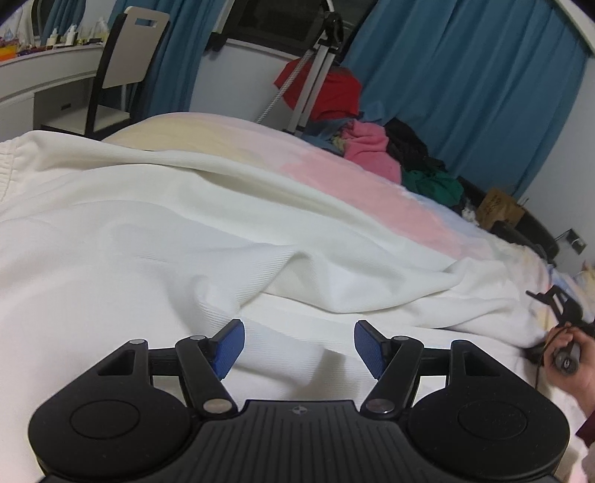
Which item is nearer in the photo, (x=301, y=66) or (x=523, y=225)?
(x=301, y=66)

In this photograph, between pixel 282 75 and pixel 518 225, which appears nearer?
pixel 282 75

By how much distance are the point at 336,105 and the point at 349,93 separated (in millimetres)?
88

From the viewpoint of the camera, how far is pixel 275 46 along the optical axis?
1290 mm

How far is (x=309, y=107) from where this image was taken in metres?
1.147

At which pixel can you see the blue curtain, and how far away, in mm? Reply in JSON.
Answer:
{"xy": [465, 93], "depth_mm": 1294}

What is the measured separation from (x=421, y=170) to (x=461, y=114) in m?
0.618

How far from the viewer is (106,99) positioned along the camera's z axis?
120.7 centimetres

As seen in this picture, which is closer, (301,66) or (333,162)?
(333,162)

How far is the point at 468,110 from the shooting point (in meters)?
1.350

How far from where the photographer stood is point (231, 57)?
128.1cm

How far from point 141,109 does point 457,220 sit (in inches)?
68.10

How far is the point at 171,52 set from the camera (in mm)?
1136

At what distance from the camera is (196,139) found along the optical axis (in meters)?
0.404

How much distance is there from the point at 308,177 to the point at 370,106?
4.077 ft

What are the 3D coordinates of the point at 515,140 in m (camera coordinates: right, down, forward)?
(1.529, -0.835, 1.418)

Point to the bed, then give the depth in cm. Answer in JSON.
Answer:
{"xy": [353, 178], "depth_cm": 52.1}

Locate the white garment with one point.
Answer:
(156, 230)

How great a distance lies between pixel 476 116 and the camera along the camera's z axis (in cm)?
137.8

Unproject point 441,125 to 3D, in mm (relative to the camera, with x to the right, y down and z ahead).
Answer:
(888, -833, 1459)
